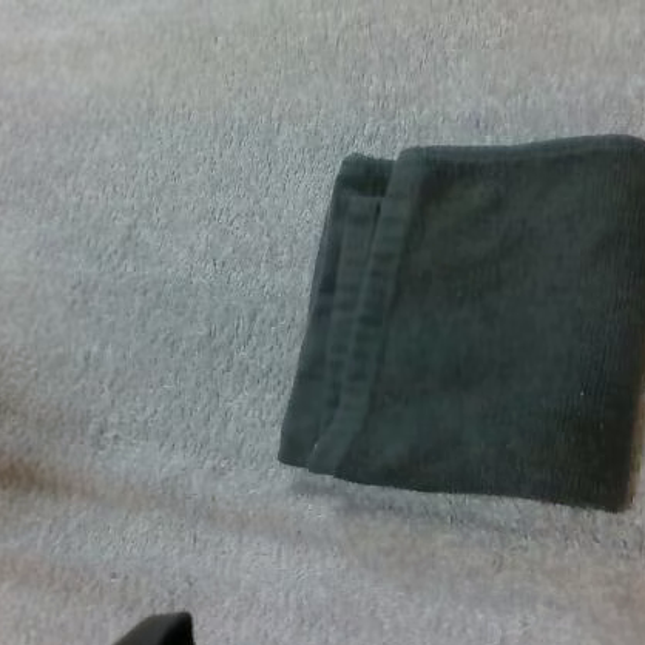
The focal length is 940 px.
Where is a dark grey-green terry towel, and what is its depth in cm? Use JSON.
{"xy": [472, 351], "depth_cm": 37.1}
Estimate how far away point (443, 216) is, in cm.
39.2
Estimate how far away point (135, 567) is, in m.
0.413
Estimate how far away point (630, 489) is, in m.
0.344
